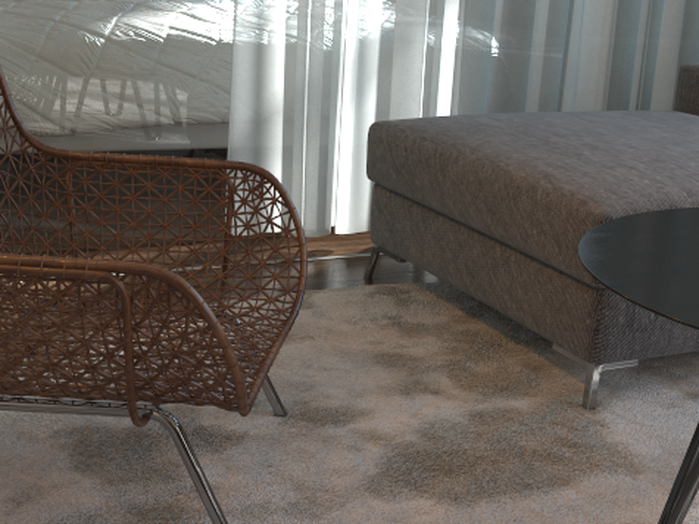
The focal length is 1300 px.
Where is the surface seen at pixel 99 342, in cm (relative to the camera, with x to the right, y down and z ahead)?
(-33, 11, 178)

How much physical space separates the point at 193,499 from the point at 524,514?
517mm

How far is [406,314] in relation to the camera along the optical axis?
3.01 metres

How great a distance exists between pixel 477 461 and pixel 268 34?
1.41 meters

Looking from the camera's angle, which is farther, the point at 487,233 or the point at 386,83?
the point at 386,83

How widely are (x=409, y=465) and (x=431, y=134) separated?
3.38 feet

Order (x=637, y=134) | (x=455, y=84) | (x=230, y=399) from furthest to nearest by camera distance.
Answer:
(x=455, y=84)
(x=637, y=134)
(x=230, y=399)

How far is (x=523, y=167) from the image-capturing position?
8.81 feet

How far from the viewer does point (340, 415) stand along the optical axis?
2.41 meters

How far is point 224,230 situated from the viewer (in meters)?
2.40

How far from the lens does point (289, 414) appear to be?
2.40m

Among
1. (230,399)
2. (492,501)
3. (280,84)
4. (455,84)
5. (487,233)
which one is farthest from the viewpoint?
(455,84)

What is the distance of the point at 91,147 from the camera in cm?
311

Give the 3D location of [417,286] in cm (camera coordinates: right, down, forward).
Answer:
(17, 6, 323)

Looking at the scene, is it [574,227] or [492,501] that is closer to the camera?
[492,501]

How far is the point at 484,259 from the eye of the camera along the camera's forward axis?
9.08 ft

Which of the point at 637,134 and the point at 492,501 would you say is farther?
the point at 637,134

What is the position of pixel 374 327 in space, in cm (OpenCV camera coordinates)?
(6, 15, 290)

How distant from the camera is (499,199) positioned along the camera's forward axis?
105 inches

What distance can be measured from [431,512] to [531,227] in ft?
2.46

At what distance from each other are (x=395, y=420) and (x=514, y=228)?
50 cm

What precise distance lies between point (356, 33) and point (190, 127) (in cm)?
49

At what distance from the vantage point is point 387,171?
3.10 meters
